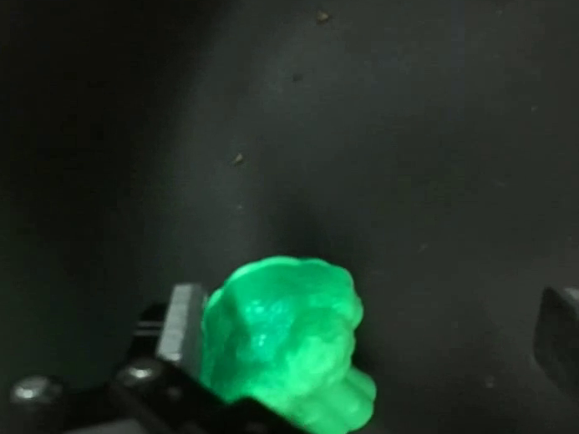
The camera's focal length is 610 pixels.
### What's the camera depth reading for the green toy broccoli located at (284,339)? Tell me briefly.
Around 6.2 inches.

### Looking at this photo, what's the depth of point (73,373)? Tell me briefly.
About 6.7 inches from the camera.

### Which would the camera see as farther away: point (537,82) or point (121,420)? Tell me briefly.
Point (537,82) is more distant.

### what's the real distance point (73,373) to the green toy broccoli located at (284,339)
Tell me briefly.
roughly 2.5 inches

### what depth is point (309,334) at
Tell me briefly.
Depth: 6.2 inches.

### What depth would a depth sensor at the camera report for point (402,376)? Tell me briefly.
Depth: 8.3 inches.

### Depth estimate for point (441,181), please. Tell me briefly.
7.6 inches or so.

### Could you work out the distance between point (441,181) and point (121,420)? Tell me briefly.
Somewhere around 4.9 inches.

